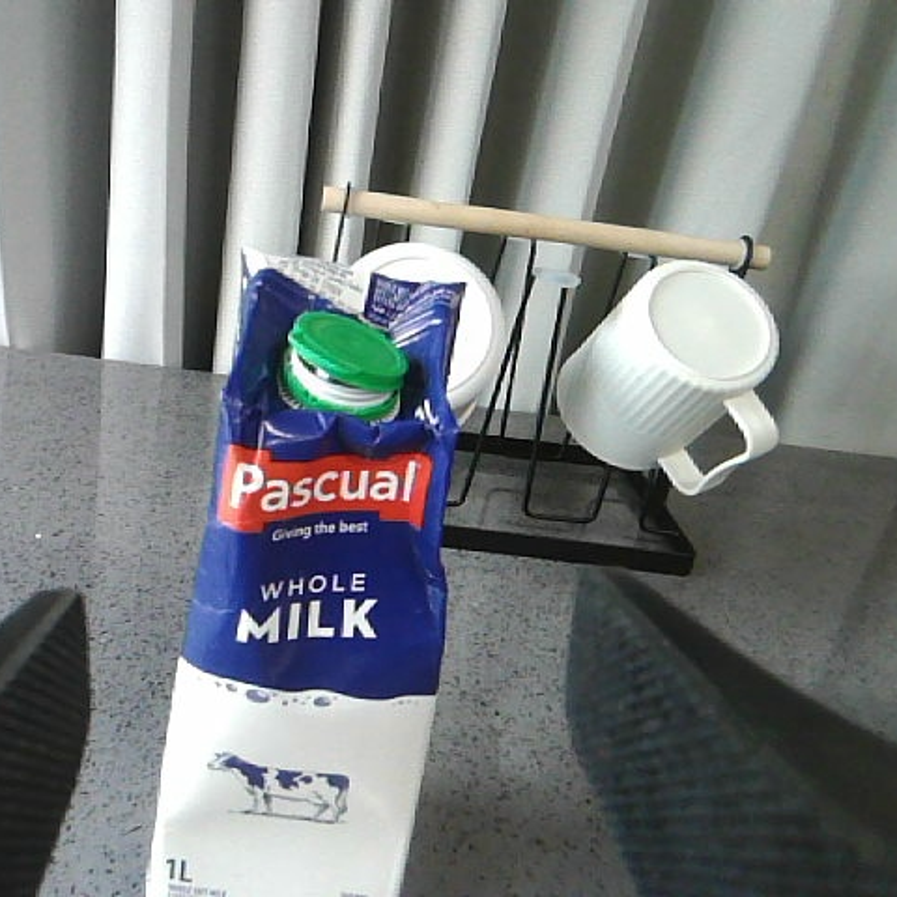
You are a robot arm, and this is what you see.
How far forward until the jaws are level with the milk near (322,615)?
3.9 inches
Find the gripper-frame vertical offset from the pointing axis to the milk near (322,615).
down: 2.2 inches
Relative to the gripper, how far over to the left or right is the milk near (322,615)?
left: 0.2 inches
